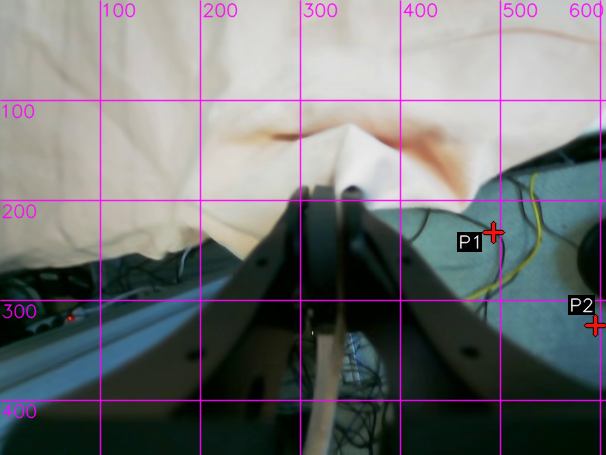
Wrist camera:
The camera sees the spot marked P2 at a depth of 74.8 cm.
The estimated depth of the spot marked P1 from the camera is 80.9 cm.
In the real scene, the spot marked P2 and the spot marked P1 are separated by 31.3 cm, point to point.
